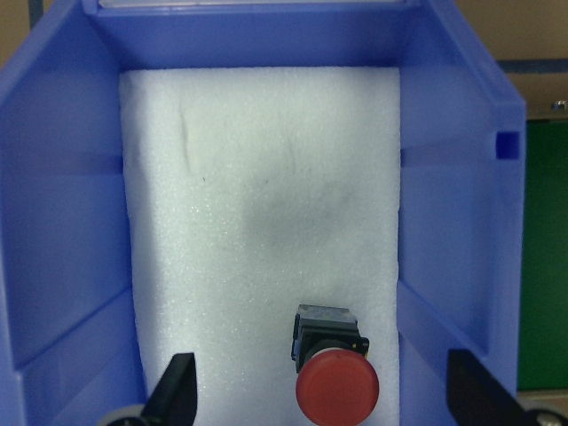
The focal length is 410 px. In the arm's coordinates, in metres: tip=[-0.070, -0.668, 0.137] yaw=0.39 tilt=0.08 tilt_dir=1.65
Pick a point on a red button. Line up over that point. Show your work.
Red button: at (338, 382)
Going straight down, the gripper lands at: (305, 308)
Error right in the image ≈ 0.011 m
Error up in the image ≈ -0.018 m
Image right, in the arm's axes = (cos(yaw), sin(yaw)) = (cos(0.39), sin(0.39)) = (0.925, 0.380)
Image up, in the arm's axes = (-sin(yaw), cos(yaw)) = (-0.380, 0.925)
Move = error right × image right + error up × image up = 0.011 × (0.925, 0.380) + (-0.018) × (-0.380, 0.925) = (0.017, -0.012) m
Target = tip + move = (-0.070, -0.668) + (0.017, -0.012) = (-0.053, -0.680) m
Distance to move = √(0.017² + (-0.012)²) = 0.021 m
Lined up before the move (within 0.02 m)? 0.021 ≥ 0.02, so no
